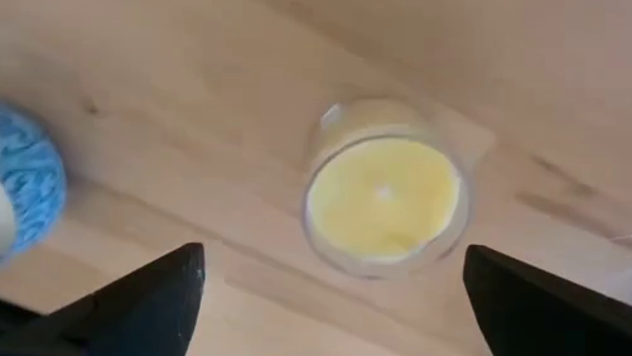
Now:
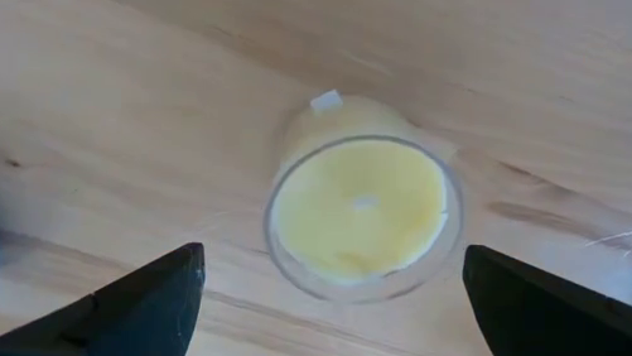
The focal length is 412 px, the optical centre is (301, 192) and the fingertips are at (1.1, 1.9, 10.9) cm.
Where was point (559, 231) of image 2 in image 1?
[578, 226]
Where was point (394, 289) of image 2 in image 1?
[406, 269]
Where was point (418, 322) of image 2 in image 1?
[426, 301]
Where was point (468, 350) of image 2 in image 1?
[473, 333]
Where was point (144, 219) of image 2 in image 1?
[202, 174]
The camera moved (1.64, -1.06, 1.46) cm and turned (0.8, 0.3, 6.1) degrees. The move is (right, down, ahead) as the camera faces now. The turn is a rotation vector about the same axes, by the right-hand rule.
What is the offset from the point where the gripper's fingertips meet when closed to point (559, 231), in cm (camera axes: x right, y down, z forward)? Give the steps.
Match in image 1: (578, 226)
Lens distortion: small
Without the rotation = (578, 226) rotated by (-0.8, -0.3, -6.1) degrees = (577, 202)
Shift in y = 202 − 231 = -29 px
Pixels from centre = 202 − 192 = 10 px
Depth = (focal length × move down − pixels from centre × move ahead) ÷ shift = (412 × (-1.06) − 10 × 1.46) ÷ (-29) = (-436.72 − 14.6) ÷ (-29) = -451.32 ÷ (-29) = 15.6 cm
Right of the camera = (x − centre x) × depth ÷ focal length = (559 − 301) × 15.6 ÷ 412 = 9.8 cm
Down from the camera = (y − centre y) × depth ÷ focal length = (231 − 192) × 15.6 ÷ 412 = 1.5 cm
Offset = (right, down, depth) − fingertips = (9.8, 1.5, 15.6) − (1.1, 1.9, 10.9) = (8.7, -0.4, 4.7) cm
Is that point where the fingertips would close? no
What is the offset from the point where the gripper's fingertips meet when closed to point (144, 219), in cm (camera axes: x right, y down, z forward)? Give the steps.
Match in image 1: (202, 174)
Lens distortion: small
Without the rotation = (202, 174) rotated by (-0.8, -0.3, -6.1) degrees = (199, 190)
Shift in x = 199 − 144 = 55 px
Pixels from centre = 199 − 301 = -102 px
Depth = (focal length × move right − pixels from centre × move ahead) ÷ shift = (412 × 1.64 − (-102) × 1.46) ÷ 55 = (675.68 − (-148.92)) ÷ 55 = 824.6 ÷ 55 = 15.0 cm
Right of the camera = (x − centre x) × depth ÷ focal length = (144 − 301) × 15.0 ÷ 412 = -5.7 cm
Down from the camera = (y − centre y) × depth ÷ focal length = (219 − 192) × 15.0 ÷ 412 = 1.0 cm
Offset = (right, down, depth) − fingertips = (-5.7, 1.0, 15.0) − (1.1, 1.9, 10.9) = (-6.8, -0.9, 4.1) cm
Is that point where the fingertips would close? no
